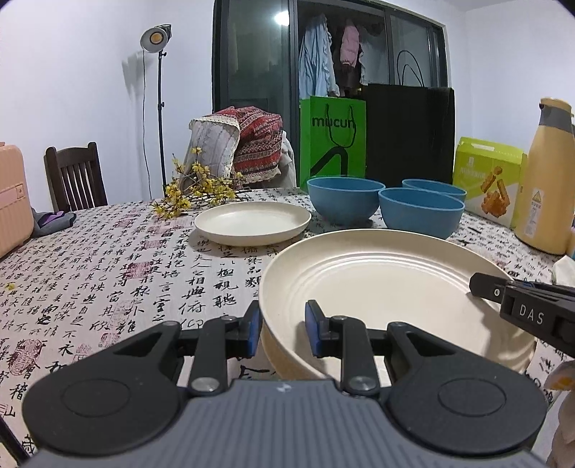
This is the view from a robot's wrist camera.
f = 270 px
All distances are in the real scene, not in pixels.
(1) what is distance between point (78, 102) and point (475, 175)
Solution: roughly 157.9 centimetres
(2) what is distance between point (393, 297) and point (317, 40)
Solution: roughly 308.9 centimetres
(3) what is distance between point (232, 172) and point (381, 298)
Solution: roughly 97.8 centimetres
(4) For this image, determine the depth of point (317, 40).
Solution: roughly 232.9 centimetres
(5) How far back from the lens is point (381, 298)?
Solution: roughly 20.1 centimetres
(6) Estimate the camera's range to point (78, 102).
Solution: roughly 85.8 centimetres
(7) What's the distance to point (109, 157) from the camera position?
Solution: roughly 129.4 centimetres
